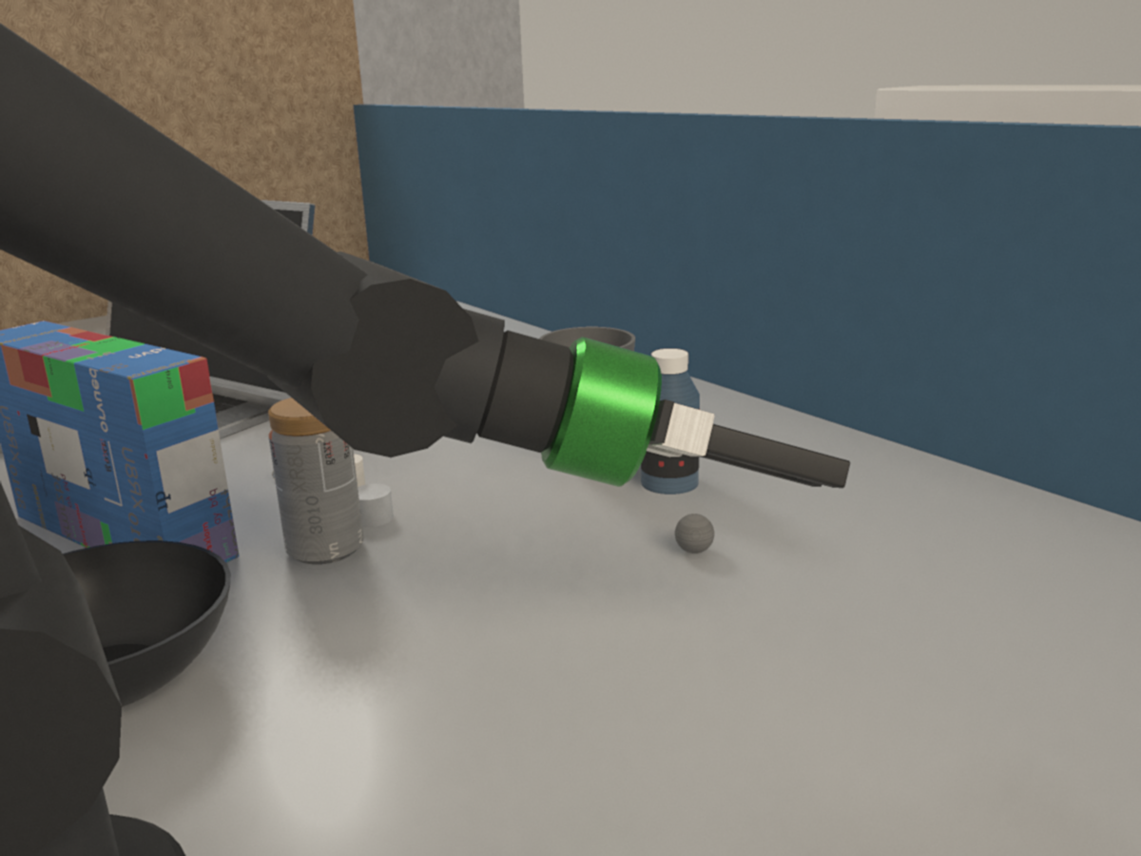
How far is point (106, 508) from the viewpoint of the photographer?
2.488 feet

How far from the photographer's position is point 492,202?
1.44m

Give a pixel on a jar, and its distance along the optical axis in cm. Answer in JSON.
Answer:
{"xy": [314, 486], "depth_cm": 73.3}

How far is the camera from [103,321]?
5.068 feet

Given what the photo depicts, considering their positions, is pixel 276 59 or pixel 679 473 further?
pixel 276 59

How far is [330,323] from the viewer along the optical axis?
47.8cm

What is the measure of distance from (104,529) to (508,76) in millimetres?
5158

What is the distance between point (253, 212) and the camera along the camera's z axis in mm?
435

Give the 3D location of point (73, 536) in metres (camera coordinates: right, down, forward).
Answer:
(-0.400, 0.088, 0.808)

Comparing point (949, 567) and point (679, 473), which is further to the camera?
point (679, 473)

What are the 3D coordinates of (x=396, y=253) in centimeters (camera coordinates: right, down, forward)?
(-29.8, -29.9, 172.0)

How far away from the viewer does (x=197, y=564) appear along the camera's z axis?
0.67m

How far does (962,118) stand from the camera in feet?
7.15

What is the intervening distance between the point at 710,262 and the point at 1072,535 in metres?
0.48

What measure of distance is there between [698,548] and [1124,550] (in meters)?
0.31

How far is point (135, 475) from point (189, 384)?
0.248 ft

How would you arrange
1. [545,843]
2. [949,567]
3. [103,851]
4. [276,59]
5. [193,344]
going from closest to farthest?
[103,851]
[545,843]
[949,567]
[193,344]
[276,59]

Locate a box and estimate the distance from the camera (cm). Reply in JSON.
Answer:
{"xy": [112, 439], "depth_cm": 72.1}

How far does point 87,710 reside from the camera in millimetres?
346
